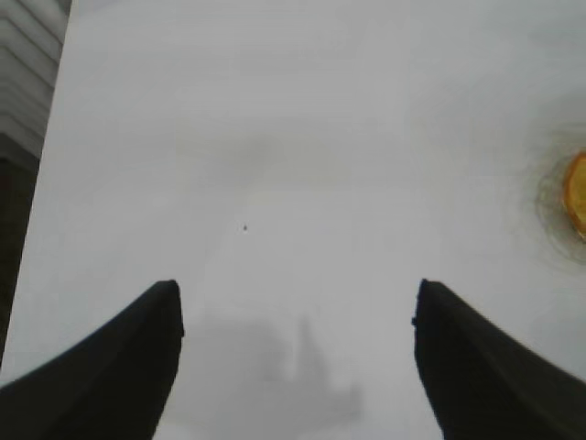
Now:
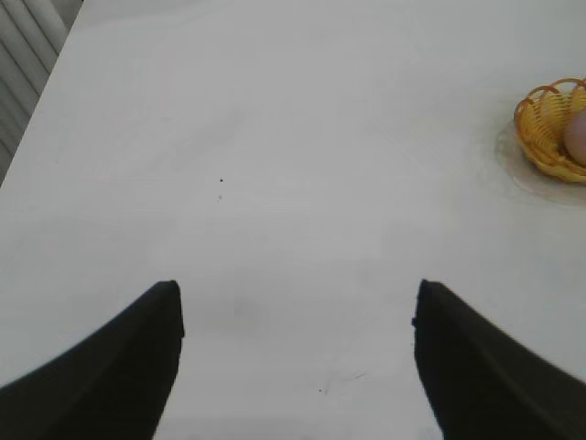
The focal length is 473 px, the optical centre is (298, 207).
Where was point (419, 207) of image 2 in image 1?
[448, 270]
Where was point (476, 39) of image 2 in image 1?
[533, 37]
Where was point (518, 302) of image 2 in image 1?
hidden
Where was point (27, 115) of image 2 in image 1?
[42, 106]
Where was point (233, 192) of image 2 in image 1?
[260, 243]
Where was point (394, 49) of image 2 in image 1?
[436, 51]
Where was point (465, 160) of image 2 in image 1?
[502, 212]
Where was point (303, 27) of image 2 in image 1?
[333, 14]
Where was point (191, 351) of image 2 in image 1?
[227, 420]
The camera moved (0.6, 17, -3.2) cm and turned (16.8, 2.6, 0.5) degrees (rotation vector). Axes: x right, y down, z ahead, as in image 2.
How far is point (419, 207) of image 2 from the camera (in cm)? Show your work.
In image 1: (448, 270)
Lens distortion: small
Corrected for the turn = (448, 270) rotated by (-16.8, -2.6, -0.5) degrees = (438, 418)
Disparity in y = 418 - 207 = 211 px
Pixels from centre = 418 - 207 = 211 px
Depth = (focal length * move down - pixels from centre * move ahead) / disparity = (473 * 17 - 211 * (-3.2)) / 211 = (8041 - (-675.2)) / 211 = 8716.2 / 211 = 41.3 cm
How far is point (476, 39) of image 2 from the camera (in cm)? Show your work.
In image 1: (533, 37)
Lens distortion: small
Corrected for the turn = (533, 37) rotated by (-16.8, -2.6, -0.5) degrees = (493, 183)
Disparity in y = 183 - 39 = 144 px
Pixels from centre = 183 - 207 = -24 px
Depth = (focal length * move down - pixels from centre * move ahead) / disparity = (473 * 17 - (-24) * (-3.2)) / 144 = (8041 - 76.8) / 144 = 7964.2 / 144 = 55.3 cm
